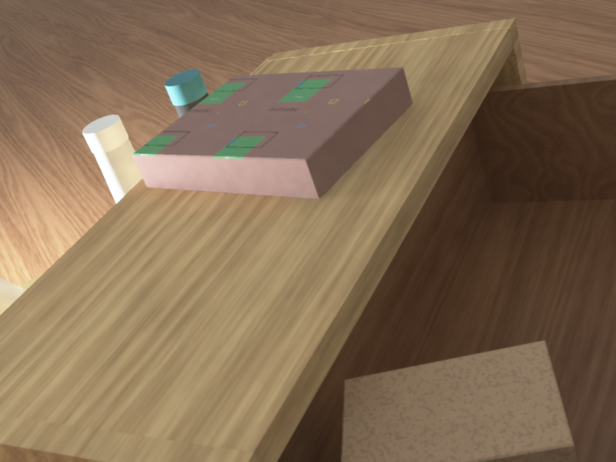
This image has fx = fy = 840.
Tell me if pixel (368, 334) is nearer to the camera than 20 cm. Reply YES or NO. NO.
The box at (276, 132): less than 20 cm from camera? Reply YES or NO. NO.
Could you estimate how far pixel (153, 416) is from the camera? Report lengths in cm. 34.5 cm.
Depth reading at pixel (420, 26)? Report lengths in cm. 151.0 cm.
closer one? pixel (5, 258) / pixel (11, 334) Pixel (11, 334).
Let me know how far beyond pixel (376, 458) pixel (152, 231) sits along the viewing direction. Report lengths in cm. 13.1 cm.
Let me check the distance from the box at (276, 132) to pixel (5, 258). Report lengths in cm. 86.1 cm.
